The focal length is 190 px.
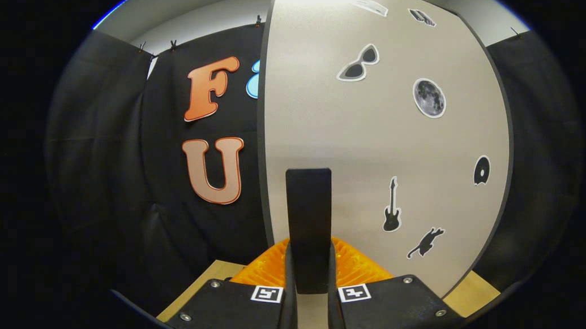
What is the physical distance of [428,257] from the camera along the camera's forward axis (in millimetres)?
182

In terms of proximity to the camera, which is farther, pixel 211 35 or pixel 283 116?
pixel 211 35

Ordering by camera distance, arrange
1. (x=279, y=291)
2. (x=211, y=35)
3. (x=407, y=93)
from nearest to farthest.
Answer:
(x=279, y=291), (x=407, y=93), (x=211, y=35)

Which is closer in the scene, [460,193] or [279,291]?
[279,291]

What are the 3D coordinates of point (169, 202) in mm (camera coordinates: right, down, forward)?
(-682, 243, 803)

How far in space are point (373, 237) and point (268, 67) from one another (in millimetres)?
259

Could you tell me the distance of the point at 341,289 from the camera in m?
0.072

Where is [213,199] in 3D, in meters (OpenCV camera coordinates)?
(-0.375, 0.188, 0.784)

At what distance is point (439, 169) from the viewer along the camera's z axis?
6.65 inches

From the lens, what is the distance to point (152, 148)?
749 millimetres

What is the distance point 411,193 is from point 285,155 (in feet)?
0.506

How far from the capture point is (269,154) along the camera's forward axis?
0.618ft

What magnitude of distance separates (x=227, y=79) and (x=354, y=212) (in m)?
0.833

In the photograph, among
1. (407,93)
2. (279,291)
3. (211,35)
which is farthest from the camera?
(211,35)

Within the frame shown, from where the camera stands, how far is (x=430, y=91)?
158 mm

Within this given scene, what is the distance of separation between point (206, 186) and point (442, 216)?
86.0cm

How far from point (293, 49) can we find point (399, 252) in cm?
32.5

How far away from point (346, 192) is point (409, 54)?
0.215m

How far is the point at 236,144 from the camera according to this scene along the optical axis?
73.3 centimetres

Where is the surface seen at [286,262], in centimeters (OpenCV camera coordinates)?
(-0.6, 8.0, 11.3)

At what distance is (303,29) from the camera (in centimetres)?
16.6

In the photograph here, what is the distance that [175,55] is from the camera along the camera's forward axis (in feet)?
2.418

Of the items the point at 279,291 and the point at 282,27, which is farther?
the point at 282,27
